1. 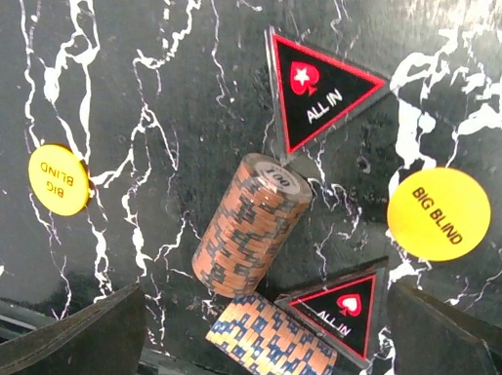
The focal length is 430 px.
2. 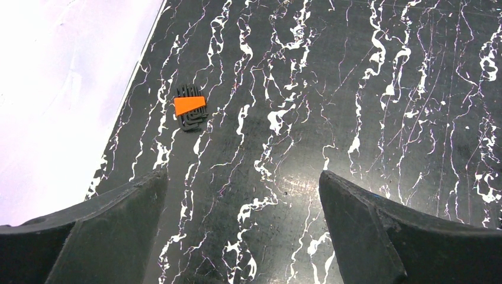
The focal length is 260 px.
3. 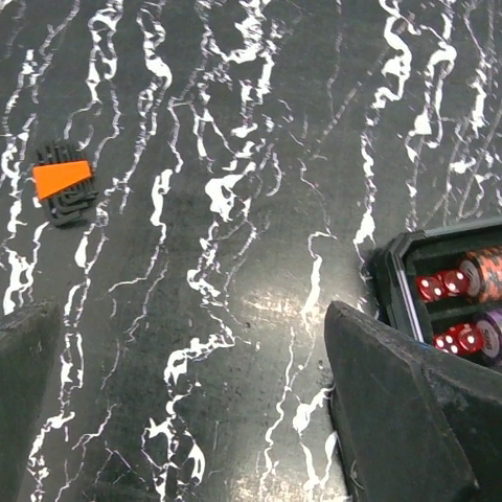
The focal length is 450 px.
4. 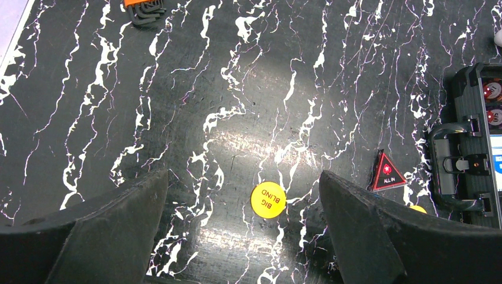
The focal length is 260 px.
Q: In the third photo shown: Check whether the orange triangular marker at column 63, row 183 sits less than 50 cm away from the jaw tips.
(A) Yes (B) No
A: (A)
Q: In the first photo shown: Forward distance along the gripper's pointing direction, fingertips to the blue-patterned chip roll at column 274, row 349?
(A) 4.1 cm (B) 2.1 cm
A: (B)
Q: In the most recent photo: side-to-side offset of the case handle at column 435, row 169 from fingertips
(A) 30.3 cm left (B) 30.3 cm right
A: (B)
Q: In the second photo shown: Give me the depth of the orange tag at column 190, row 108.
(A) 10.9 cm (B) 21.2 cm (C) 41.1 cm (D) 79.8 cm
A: (C)
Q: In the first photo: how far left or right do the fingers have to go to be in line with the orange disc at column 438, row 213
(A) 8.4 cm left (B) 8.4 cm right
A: (B)
